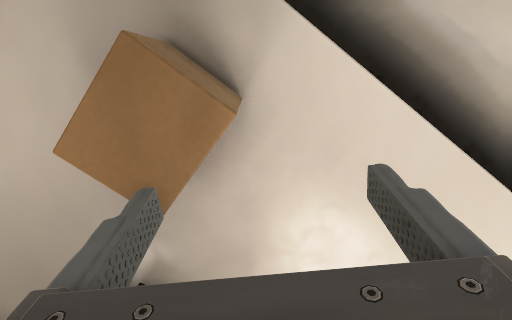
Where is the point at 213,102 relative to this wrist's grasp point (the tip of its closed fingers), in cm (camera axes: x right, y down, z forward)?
(-2.9, -5.2, 1.9)

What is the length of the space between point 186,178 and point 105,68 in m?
0.080

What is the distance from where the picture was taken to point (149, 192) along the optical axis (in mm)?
156

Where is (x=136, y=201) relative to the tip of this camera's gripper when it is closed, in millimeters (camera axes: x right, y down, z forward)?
(-61, 3, -16)

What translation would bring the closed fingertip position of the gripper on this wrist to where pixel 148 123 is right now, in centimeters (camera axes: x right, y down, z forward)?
(-6.9, -4.0, 2.2)

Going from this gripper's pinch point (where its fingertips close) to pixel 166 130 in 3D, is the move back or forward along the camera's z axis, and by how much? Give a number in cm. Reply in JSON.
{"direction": "forward", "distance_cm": 2.4}

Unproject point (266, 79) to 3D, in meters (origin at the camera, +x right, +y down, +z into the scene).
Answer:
(0.009, -0.071, 0.269)

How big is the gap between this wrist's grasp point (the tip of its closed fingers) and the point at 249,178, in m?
0.134

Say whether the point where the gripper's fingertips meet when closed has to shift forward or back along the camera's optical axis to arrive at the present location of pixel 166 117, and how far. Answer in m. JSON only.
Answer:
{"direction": "forward", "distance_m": 0.021}

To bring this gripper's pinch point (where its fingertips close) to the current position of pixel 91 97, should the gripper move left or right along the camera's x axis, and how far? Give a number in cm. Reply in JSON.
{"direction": "left", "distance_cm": 10.1}

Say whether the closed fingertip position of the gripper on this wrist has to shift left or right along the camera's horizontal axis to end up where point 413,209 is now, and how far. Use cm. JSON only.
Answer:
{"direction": "right", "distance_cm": 5.6}

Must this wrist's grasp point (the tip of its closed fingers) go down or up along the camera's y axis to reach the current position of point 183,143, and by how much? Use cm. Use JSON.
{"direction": "up", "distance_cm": 2.8}

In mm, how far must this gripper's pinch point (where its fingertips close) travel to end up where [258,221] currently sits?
154

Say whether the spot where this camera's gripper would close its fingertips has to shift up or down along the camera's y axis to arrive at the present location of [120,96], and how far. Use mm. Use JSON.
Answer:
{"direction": "up", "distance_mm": 55}

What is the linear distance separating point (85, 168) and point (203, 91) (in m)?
0.091

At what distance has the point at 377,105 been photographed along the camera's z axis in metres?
0.277

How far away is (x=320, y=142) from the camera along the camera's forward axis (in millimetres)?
286

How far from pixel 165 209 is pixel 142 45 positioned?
103 mm

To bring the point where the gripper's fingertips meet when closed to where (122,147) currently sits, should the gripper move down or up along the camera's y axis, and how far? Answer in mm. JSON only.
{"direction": "up", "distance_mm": 25}

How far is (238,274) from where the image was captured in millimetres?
329
